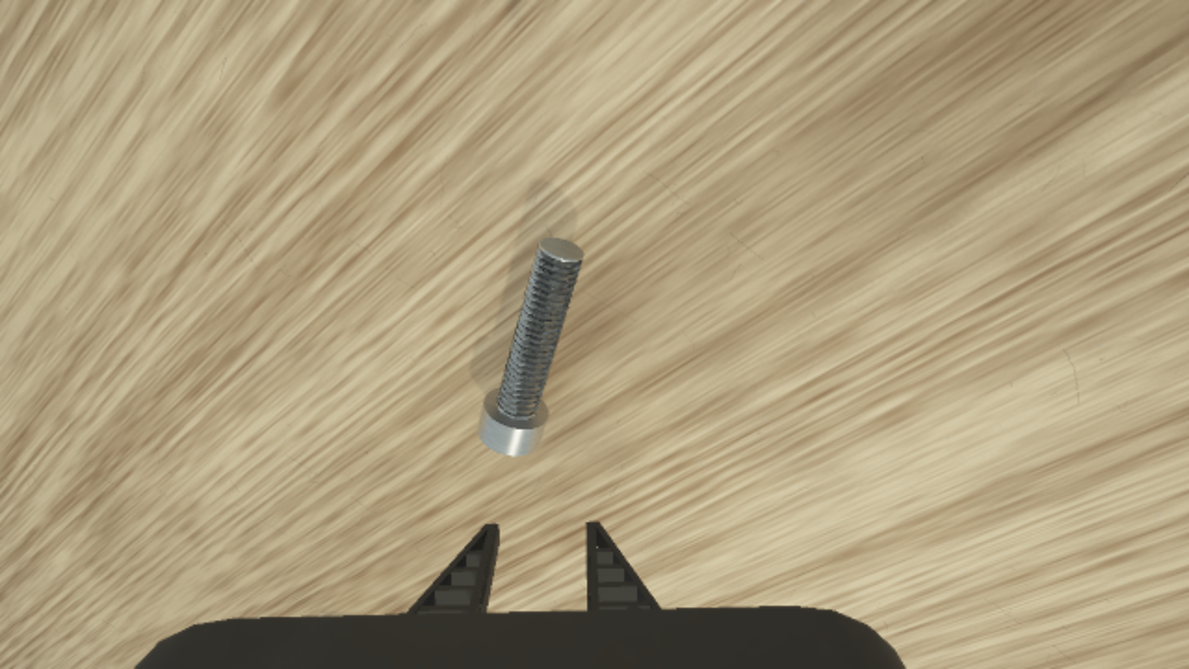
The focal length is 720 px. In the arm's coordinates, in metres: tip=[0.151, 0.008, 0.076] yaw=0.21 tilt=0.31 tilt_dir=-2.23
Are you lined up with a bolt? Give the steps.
Bolt: pixel (532, 354)
Going straight down, the gripper lands at: (623, 330)
Offset right in the picture ≈ -0.028 m
Offset up in the picture ≈ -0.002 m
Picture right, in the arm's axes = (cos(yaw), sin(yaw)) = (cos(0.21), sin(0.21)) = (0.978, 0.208)
Picture up, in the arm's axes = (-sin(yaw), cos(yaw)) = (-0.208, 0.978)
Move = offset right × picture right + offset up × picture up = -0.028 × (0.978, 0.208) + (-0.002) × (-0.208, 0.978) = (-0.027, -0.008) m
New position = tip + move = (0.151, 0.008) + (-0.027, -0.008) = (0.124, 0.000) m
Distance to move = √((-0.027)² + (-0.008)²) = 0.028 m
Lined up (within 0.02 m)? 0.028 ≥ 0.02, so no
